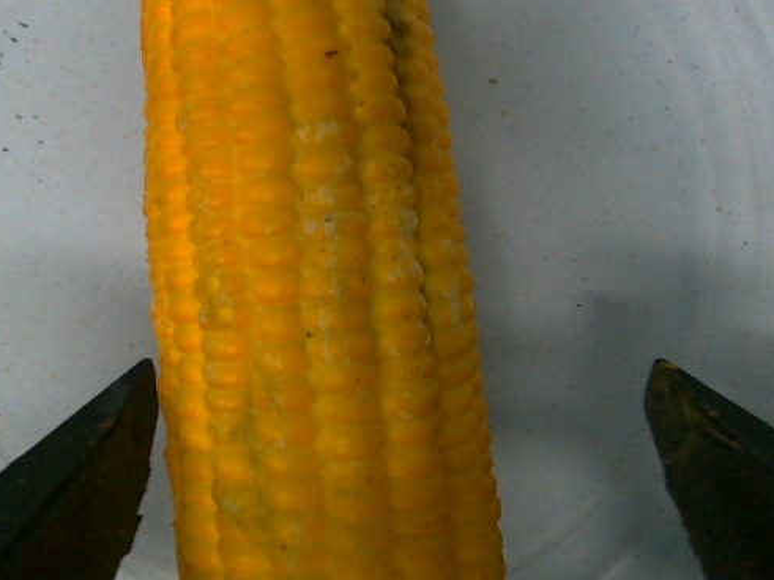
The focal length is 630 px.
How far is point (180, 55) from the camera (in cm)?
8.2
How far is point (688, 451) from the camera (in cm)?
9.0
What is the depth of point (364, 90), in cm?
7.9
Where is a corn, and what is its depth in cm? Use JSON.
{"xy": [322, 391], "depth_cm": 7.4}
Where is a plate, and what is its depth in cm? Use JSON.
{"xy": [637, 5], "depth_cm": 12.2}
